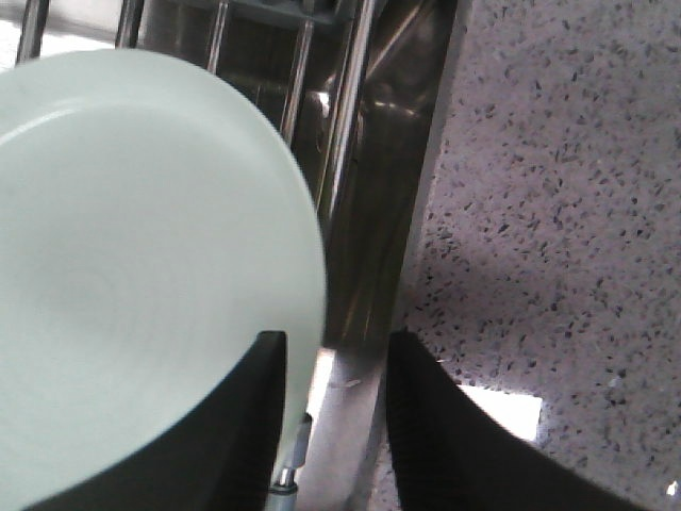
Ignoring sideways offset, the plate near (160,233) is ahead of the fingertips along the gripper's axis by 64 mm.
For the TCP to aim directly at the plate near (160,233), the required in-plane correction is 59 mm to the left and 11 mm up.
